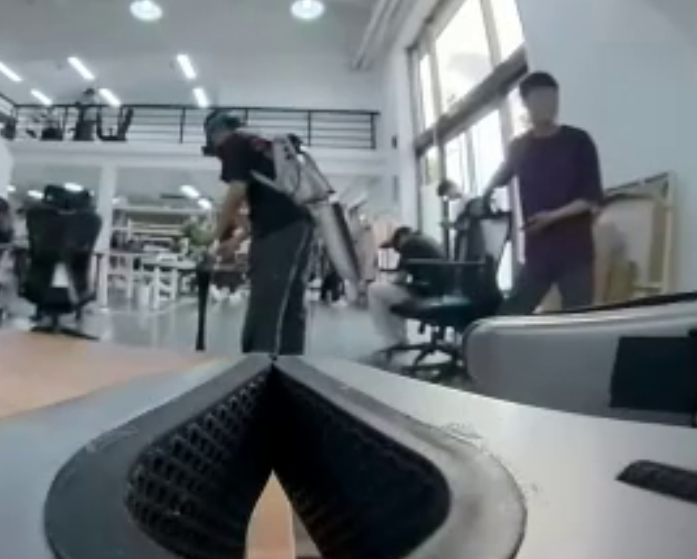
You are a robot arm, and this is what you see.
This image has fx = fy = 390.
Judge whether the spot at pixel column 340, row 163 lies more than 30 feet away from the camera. no
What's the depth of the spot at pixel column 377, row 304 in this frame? about 10.6 feet
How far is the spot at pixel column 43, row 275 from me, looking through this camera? about 7.0 feet
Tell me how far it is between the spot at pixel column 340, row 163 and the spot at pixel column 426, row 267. about 12.4 feet
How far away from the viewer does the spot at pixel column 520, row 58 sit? about 11.3 feet
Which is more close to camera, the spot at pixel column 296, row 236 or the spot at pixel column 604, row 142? the spot at pixel column 296, row 236
